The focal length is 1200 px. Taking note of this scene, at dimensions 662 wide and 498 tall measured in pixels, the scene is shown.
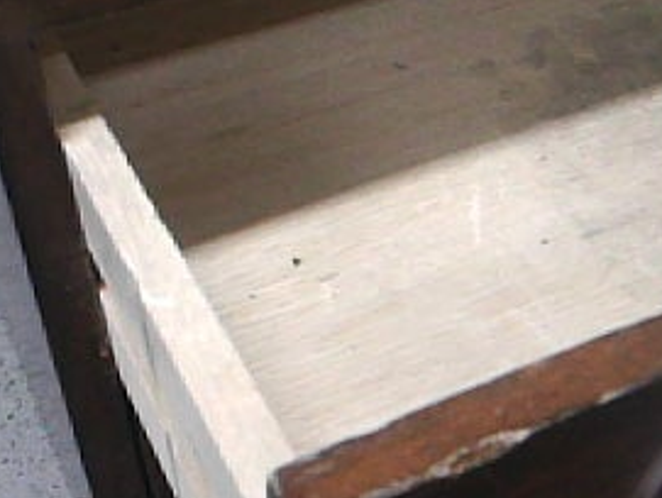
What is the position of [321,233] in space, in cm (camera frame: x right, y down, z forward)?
(-0.2, -0.4, 28.4)

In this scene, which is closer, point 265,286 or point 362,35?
point 265,286

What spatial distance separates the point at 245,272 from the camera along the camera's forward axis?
0.903 ft

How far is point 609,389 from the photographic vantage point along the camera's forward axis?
5.78 inches

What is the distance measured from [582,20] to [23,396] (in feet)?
0.724

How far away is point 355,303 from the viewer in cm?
26.8

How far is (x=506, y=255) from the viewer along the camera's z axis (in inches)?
10.95

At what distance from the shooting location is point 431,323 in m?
0.264

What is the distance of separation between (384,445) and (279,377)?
0.114 meters

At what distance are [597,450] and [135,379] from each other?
106mm

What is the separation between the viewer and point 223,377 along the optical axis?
0.573 feet

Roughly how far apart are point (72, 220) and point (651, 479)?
11.8 centimetres

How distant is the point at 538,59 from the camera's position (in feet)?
1.092

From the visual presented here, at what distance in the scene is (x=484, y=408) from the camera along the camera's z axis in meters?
0.145

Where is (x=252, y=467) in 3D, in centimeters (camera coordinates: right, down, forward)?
(-1.0, 2.9, 16.0)

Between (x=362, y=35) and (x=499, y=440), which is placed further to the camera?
(x=362, y=35)

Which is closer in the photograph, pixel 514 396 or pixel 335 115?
pixel 514 396

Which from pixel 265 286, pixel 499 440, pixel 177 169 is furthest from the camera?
pixel 177 169

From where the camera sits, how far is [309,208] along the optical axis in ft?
0.952

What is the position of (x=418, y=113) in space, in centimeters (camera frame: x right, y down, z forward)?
(2.3, -3.5, 31.5)

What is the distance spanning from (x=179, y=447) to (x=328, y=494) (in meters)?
0.070

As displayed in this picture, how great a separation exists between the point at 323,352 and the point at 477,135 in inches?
3.23

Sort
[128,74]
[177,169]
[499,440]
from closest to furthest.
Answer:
1. [499,440]
2. [177,169]
3. [128,74]
